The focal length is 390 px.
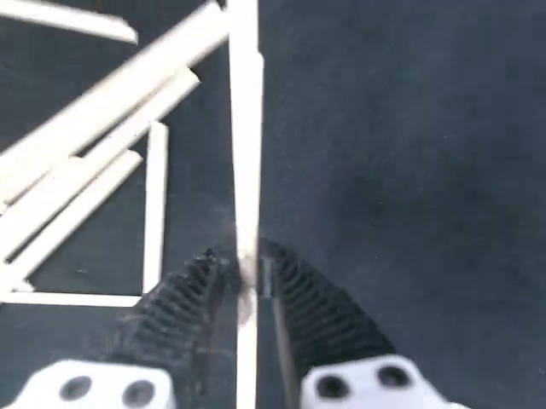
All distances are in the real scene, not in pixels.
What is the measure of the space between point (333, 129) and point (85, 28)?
0.132 metres

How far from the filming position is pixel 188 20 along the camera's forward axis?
0.188 meters

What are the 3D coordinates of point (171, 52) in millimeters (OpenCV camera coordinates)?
(-47, -71, 189)

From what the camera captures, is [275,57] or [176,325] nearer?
[176,325]

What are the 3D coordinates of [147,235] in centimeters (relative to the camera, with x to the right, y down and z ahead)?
(-6.5, 2.0, 20.9)

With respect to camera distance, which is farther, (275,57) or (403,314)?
(403,314)

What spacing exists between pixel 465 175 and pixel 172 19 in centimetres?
18.1

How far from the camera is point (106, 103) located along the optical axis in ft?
0.625

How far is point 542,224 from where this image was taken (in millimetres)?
242

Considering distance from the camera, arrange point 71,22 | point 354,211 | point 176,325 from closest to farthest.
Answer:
point 176,325
point 71,22
point 354,211

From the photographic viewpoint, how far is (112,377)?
0.247 ft

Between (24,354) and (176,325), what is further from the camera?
(24,354)

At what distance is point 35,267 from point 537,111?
29.3 cm

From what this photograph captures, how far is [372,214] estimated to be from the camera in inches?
8.83

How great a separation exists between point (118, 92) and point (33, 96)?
41mm

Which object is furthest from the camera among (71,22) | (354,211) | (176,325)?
(354,211)

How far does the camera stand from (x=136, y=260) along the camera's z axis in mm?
212

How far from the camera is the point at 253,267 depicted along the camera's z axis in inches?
5.17

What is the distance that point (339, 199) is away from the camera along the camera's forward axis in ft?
0.721

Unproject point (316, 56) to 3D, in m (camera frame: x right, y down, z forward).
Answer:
(0.025, -0.073, 0.200)

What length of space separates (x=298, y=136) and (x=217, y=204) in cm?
5.7

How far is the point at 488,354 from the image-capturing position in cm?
25.7

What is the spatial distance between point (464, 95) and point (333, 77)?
0.076 m
